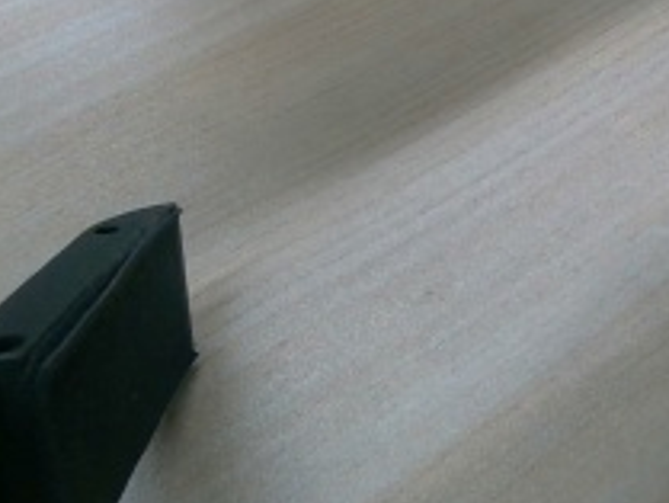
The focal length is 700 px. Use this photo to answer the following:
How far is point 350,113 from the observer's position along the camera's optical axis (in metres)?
0.12

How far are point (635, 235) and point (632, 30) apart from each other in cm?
4.5

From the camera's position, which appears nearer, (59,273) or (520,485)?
(59,273)

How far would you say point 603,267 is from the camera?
10.9cm

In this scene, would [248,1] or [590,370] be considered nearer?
[590,370]

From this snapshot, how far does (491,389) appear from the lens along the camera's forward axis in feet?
0.34

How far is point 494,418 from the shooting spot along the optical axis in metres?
0.10

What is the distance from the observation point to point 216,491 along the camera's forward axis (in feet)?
0.33

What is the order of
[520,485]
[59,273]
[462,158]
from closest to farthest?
[59,273] < [520,485] < [462,158]

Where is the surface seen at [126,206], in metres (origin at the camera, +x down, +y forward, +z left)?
(-0.008, 0.120, 0.034)

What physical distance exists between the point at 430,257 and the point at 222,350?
0.04m

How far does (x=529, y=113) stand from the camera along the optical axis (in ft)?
0.40

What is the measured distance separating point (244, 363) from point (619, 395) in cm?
5.6

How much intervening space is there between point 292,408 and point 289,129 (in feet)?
0.16

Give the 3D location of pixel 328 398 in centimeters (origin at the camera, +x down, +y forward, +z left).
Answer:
(2.1, 10.4, 0.1)

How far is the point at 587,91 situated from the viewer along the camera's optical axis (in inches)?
4.84

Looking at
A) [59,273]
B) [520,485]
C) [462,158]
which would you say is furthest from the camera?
[462,158]

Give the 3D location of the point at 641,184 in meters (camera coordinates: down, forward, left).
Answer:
(-0.011, 0.114, -0.053)

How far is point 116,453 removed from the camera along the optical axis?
0.247 feet

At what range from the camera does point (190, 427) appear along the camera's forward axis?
0.342 feet

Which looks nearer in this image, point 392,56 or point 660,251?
point 660,251

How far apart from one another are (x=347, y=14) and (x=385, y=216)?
0.04 m
